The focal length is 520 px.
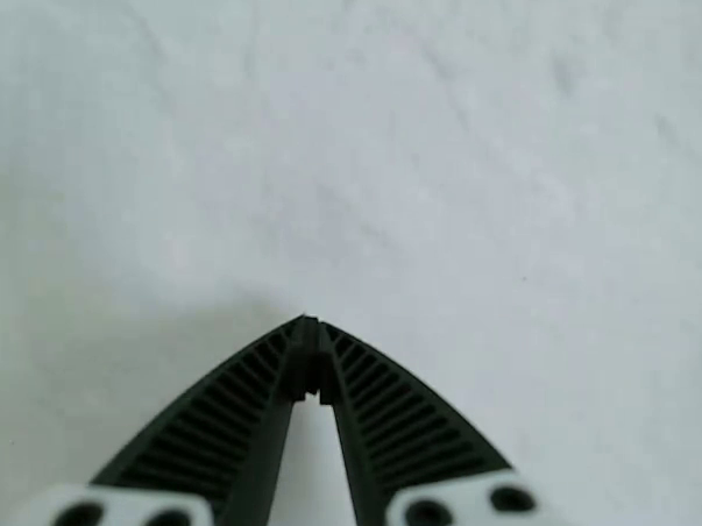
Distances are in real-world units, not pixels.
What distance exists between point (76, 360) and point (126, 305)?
0.02 meters

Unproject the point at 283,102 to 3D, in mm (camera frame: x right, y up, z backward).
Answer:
(-19, 45, -148)

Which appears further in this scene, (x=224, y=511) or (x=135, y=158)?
(x=135, y=158)

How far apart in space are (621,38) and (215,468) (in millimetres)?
149

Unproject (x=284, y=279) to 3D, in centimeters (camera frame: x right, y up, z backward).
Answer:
(-1.8, -0.5, -14.2)

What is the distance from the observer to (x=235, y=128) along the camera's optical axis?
14.8 cm

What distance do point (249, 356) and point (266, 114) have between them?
71mm

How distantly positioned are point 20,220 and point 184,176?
4.8 centimetres

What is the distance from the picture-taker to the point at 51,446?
13.8 cm

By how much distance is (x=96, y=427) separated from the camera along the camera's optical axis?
138 millimetres

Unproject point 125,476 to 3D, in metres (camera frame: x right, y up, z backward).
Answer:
(-0.035, -0.033, -0.081)

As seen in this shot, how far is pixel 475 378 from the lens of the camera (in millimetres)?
136

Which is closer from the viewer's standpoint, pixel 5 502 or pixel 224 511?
pixel 224 511

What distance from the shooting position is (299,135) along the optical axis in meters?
0.15

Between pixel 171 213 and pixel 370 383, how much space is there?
0.08m

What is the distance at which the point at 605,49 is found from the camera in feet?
0.48

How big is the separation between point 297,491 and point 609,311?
9.2 centimetres

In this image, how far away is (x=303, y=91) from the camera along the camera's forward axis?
0.15m

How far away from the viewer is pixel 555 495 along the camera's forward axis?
0.13 m

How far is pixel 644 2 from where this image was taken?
148mm

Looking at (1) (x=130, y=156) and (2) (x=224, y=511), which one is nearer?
(2) (x=224, y=511)
